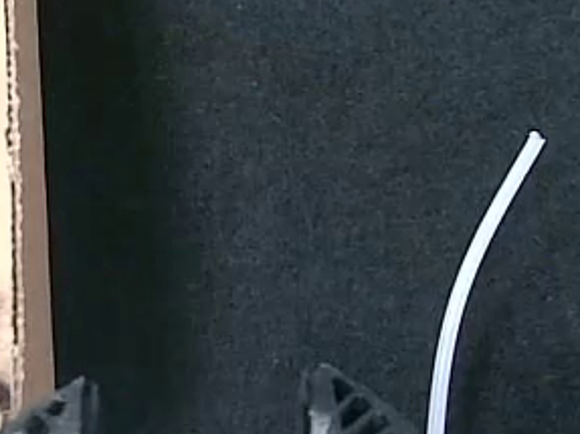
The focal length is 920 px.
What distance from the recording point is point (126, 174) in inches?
8.08

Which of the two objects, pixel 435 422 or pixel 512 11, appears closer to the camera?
pixel 435 422

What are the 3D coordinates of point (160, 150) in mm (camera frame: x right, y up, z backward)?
(-29, 15, -208)

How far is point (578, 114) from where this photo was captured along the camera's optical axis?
0.219 meters

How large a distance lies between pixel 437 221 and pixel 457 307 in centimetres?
2.0

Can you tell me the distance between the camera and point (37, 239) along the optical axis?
165mm

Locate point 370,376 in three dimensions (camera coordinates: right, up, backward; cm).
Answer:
(1.7, -3.3, -19.1)

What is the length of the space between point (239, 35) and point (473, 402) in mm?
100

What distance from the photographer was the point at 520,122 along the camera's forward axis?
217 mm

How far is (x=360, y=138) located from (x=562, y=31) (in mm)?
55

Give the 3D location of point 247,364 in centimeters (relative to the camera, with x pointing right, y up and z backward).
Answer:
(-0.9, -3.1, -19.0)

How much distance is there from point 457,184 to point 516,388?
0.047m

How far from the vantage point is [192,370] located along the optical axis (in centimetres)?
18.8

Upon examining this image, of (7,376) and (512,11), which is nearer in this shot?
(7,376)

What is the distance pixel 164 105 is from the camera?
8.38 inches

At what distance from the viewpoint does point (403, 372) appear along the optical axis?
0.192 metres

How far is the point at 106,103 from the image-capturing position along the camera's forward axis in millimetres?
212

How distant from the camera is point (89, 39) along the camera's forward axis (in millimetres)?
219

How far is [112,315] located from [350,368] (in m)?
0.051

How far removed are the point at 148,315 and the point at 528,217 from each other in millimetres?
86
